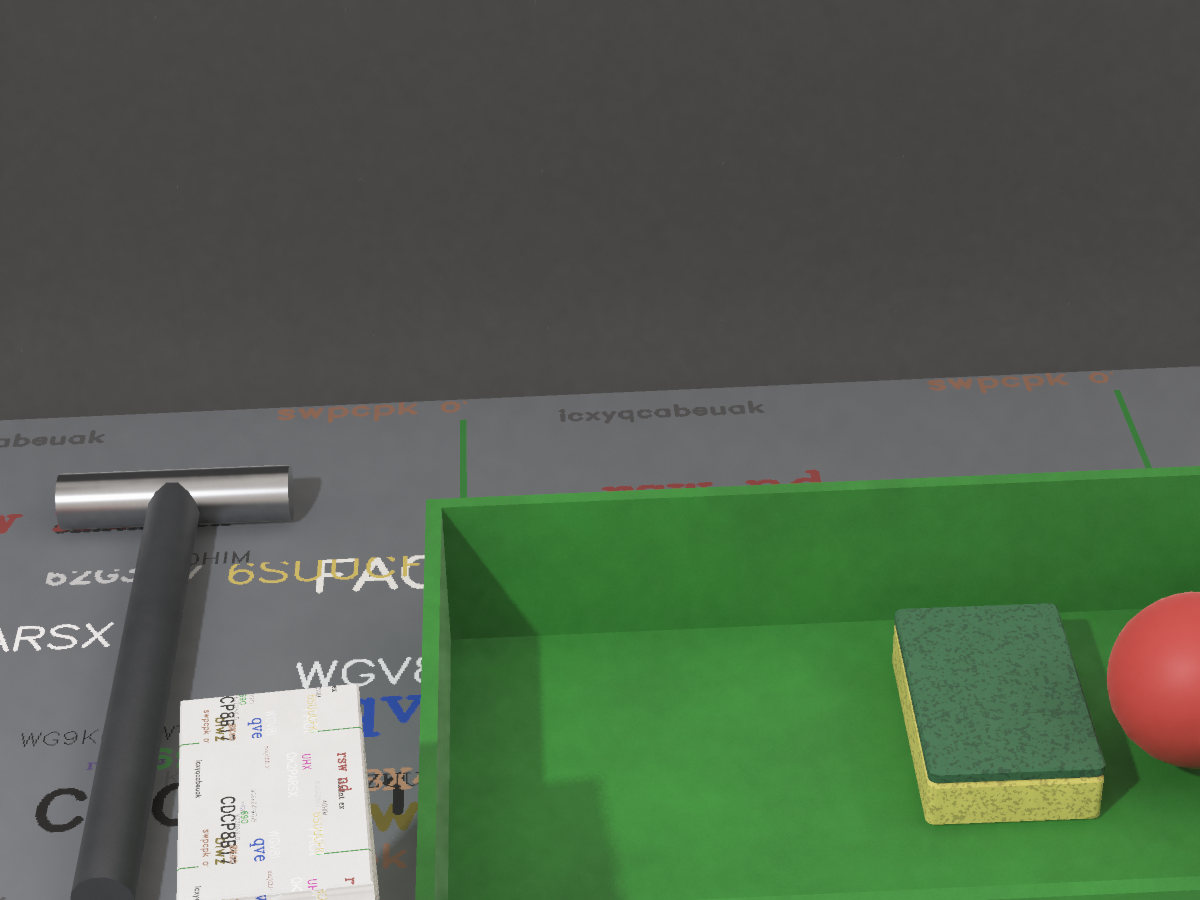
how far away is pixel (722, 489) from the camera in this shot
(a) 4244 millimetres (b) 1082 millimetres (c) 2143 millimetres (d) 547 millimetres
(b) 1082 millimetres
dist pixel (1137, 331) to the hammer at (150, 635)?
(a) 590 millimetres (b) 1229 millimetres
(a) 590 millimetres
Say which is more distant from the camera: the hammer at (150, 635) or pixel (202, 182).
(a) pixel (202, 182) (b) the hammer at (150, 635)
(a) pixel (202, 182)
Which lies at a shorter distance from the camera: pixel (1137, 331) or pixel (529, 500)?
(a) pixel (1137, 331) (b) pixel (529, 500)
(b) pixel (529, 500)
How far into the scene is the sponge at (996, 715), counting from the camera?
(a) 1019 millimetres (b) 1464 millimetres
(a) 1019 millimetres
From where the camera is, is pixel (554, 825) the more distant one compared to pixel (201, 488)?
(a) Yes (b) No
(b) No
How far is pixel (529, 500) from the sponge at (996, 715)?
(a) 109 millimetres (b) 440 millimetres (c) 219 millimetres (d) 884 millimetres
(c) 219 millimetres
